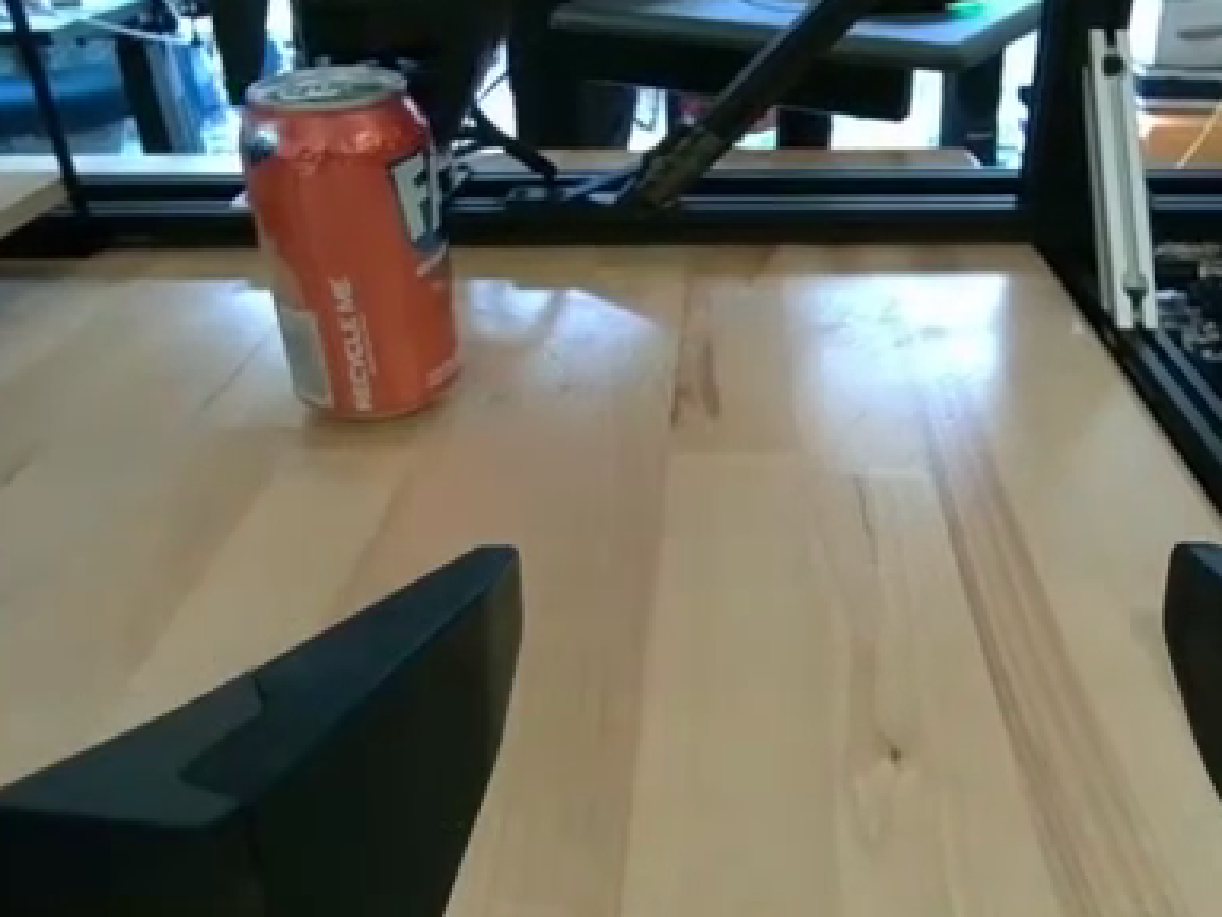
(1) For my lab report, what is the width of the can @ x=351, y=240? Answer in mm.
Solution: Roughly 61 millimeters.
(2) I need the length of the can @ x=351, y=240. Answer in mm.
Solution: Roughly 127 millimeters.
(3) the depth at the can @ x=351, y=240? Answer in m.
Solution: Roughly 0.356 meters.
